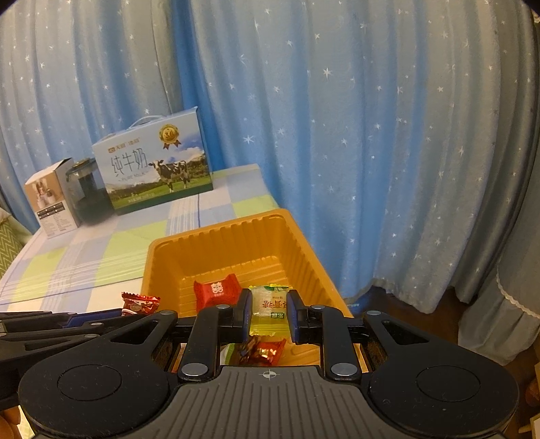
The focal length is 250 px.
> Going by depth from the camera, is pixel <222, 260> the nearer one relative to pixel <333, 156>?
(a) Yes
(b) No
a
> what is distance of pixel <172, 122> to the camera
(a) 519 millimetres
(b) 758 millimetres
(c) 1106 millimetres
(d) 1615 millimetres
a
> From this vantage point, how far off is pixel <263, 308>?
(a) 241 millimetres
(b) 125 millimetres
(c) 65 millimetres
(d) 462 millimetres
b
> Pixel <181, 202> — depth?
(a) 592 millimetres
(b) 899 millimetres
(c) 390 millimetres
a
